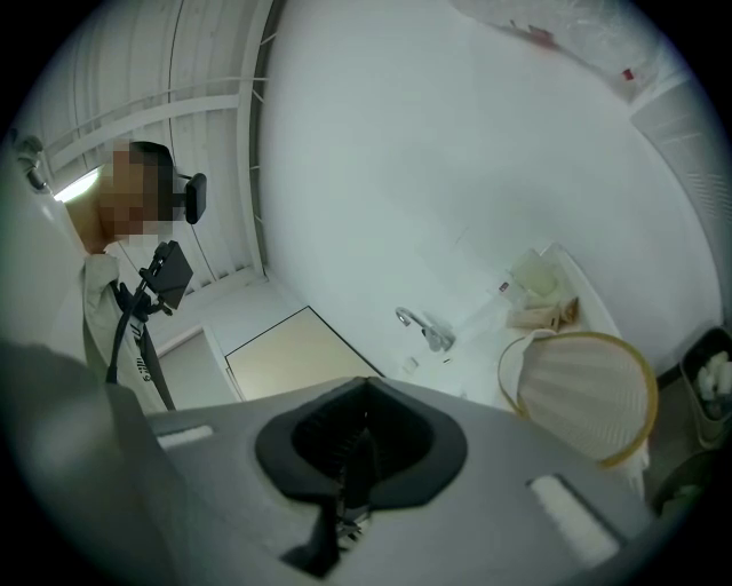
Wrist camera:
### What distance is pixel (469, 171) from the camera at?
roughly 371 mm

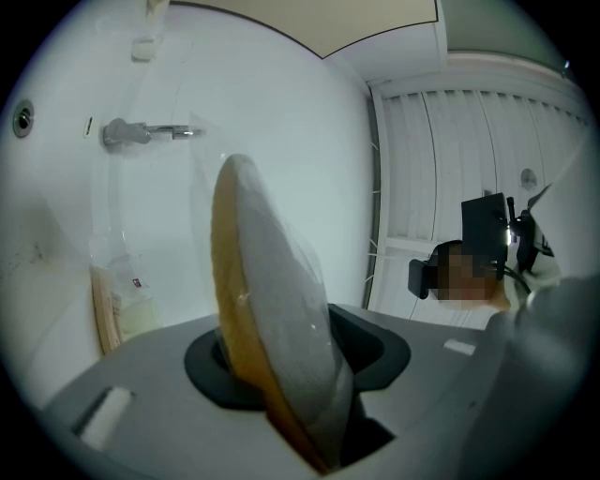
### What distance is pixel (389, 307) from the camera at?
roughly 1516 mm

